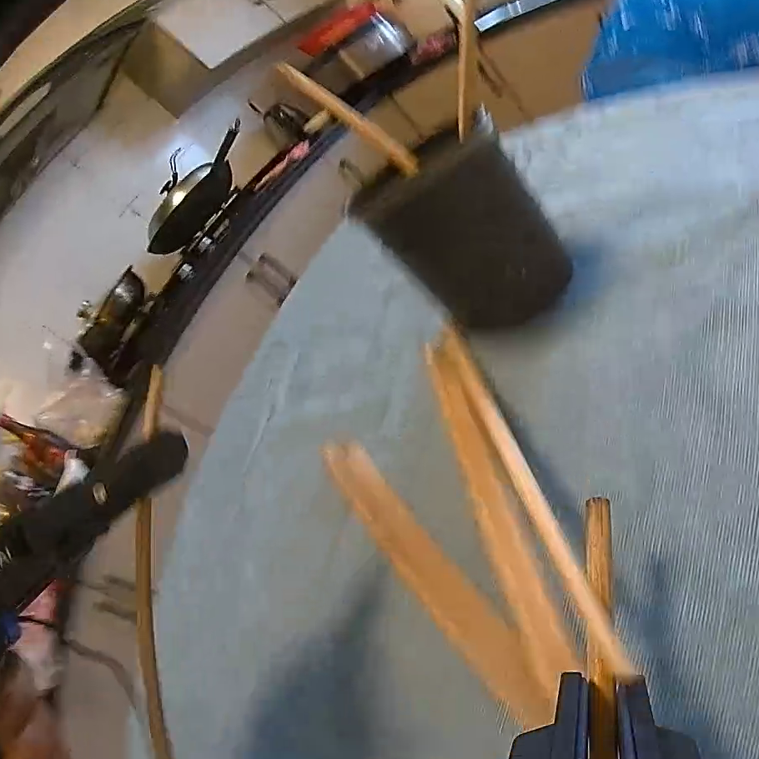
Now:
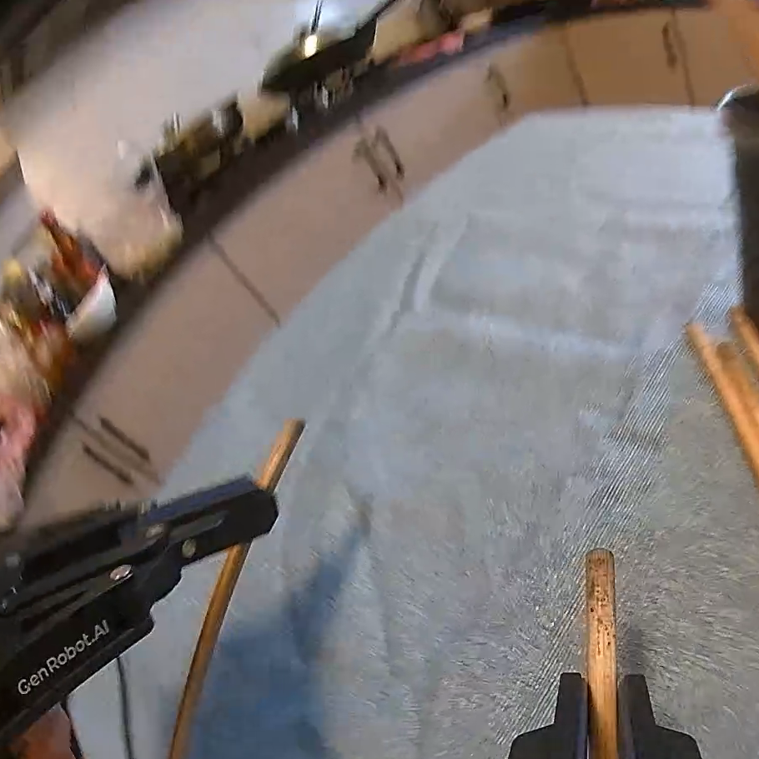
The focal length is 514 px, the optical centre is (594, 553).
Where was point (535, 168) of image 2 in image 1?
[348, 260]
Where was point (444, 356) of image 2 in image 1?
[292, 438]
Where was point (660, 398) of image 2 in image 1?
[401, 411]
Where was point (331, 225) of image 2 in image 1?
[251, 349]
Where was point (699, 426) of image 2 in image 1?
[421, 419]
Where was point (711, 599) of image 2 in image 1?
[426, 534]
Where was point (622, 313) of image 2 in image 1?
[385, 359]
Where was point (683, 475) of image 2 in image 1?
[411, 458]
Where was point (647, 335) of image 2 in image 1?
[400, 366]
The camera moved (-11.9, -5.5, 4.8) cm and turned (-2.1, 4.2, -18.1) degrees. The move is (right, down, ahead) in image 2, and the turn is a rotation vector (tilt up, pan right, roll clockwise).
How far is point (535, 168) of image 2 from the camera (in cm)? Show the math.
Match in image 1: (348, 260)
Lens distortion: too large to triangulate
Depth: about 32.6 cm
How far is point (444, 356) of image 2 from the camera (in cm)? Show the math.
Match in image 1: (292, 438)
Lens distortion: too large to triangulate
Depth: about 24.1 cm
